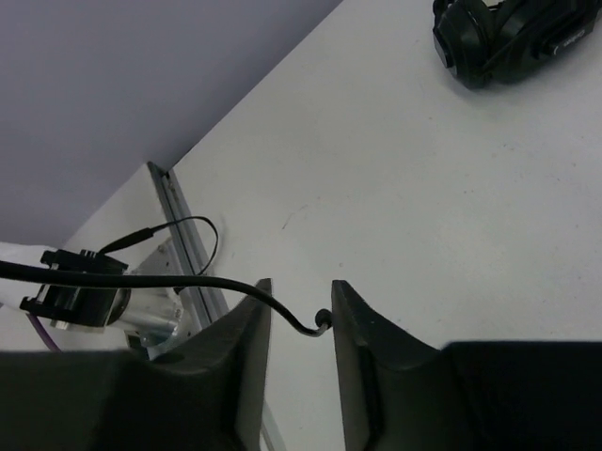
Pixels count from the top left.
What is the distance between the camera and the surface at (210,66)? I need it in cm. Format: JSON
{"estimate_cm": 59.3}
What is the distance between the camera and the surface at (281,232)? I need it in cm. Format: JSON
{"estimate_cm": 45.6}
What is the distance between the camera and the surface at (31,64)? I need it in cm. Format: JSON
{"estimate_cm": 49.2}
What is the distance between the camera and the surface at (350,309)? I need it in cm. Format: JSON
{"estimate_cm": 10.9}
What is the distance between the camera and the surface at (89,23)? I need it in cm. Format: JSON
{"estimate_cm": 48.9}
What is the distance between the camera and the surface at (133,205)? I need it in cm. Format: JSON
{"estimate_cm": 63.6}
